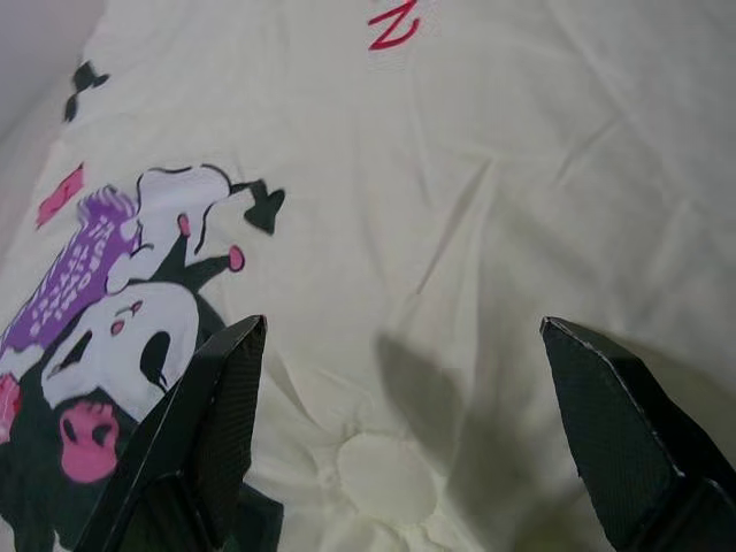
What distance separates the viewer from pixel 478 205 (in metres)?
0.142

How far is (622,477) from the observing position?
0.251ft

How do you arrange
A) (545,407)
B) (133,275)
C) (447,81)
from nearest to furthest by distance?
(545,407) → (447,81) → (133,275)

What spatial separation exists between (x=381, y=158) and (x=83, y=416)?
178 millimetres

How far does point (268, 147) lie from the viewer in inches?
8.47

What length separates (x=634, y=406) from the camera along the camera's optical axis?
0.075 meters

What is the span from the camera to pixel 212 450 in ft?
0.240

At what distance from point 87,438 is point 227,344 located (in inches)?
6.31

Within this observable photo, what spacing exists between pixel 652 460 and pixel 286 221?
0.479 ft

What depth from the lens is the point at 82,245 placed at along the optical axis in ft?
0.953

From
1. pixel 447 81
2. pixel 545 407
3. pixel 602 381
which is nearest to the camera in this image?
pixel 602 381

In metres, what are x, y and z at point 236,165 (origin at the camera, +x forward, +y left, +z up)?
(0.225, 0.064, 0.050)

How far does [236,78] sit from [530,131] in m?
0.187

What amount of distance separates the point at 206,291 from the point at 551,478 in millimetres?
151

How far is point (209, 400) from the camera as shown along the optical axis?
0.075 metres

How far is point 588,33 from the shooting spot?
0.490ft

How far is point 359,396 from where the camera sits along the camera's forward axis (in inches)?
5.49

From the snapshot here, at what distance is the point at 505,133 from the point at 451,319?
0.207 ft

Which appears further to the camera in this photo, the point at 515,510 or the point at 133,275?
the point at 133,275

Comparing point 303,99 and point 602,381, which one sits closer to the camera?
point 602,381

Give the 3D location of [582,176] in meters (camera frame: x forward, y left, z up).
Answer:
(0.132, -0.062, 0.026)

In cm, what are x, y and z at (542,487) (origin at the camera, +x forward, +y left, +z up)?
(10.8, -4.1, -5.2)
